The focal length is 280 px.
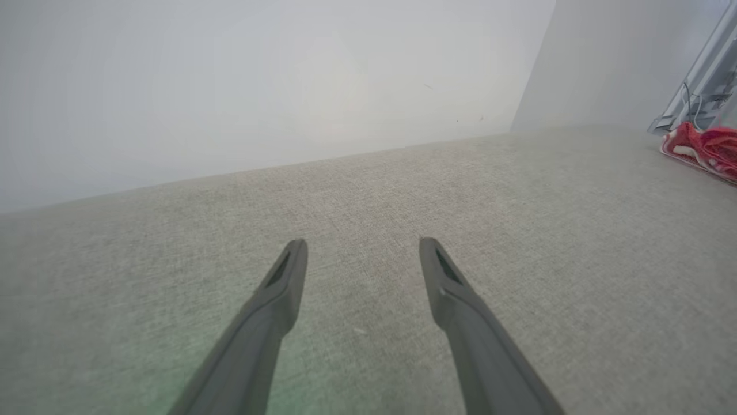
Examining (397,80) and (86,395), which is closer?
(86,395)

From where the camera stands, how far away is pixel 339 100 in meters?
0.407

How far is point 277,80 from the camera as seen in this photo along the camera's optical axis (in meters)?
0.352

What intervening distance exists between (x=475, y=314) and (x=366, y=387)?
56mm

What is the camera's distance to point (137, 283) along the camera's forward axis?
0.131 metres

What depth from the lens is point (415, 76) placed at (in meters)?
0.449

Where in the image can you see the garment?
[705, 146]

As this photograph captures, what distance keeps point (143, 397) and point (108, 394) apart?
0.013 metres

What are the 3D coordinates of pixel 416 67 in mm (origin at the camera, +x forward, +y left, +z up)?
(441, -77, 209)

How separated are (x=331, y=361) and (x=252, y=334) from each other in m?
0.048

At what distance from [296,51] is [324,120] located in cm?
9.7

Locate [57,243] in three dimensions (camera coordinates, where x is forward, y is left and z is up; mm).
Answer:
(154, 179, -25)

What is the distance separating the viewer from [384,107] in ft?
1.481

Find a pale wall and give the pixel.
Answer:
(259, 87)

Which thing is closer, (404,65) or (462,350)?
(462,350)

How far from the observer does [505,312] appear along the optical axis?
0.118 metres

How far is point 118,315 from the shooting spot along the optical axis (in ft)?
0.384

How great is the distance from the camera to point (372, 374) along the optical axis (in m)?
0.100
